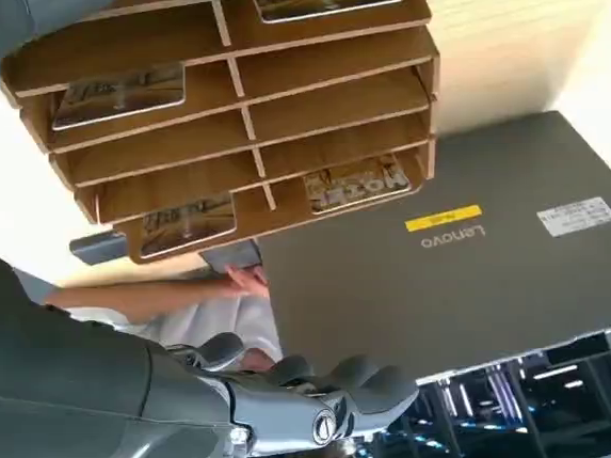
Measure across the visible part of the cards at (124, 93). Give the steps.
Actual size ≈ 5.6 cm
Edges: (57, 108), (184, 81)
Apparent size = √((184 - 57)² + (108 - 81)²) = 130 px
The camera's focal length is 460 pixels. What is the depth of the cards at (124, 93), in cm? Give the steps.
Depth = focal length × actual size / apparent size = 460 × 5.6 / 130 = 19.8 cm
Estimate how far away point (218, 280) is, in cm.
71.2
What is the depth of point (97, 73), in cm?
20.7
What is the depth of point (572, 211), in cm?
41.7
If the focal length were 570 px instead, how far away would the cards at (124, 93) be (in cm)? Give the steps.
Depth = focal length × actual size / apparent size = 570 × 5.6 / 130 = 24.6 cm
